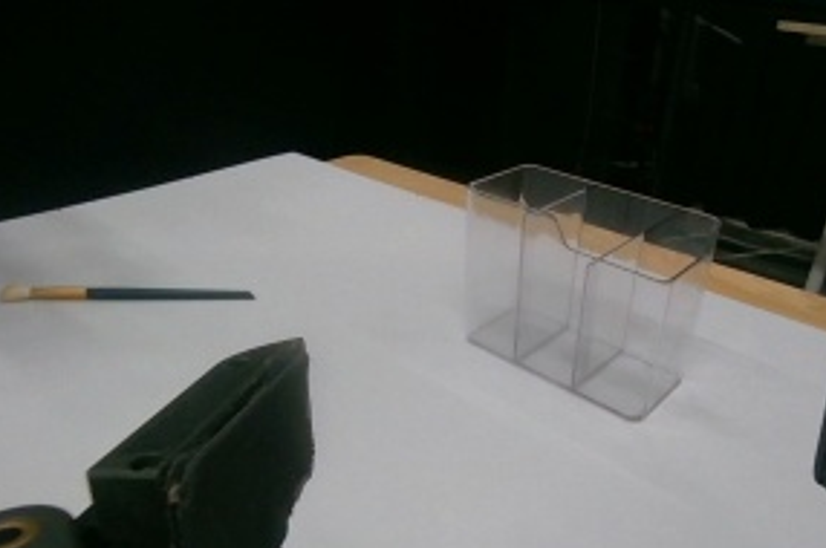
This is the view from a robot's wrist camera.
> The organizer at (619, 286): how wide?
approximately 13.2 cm
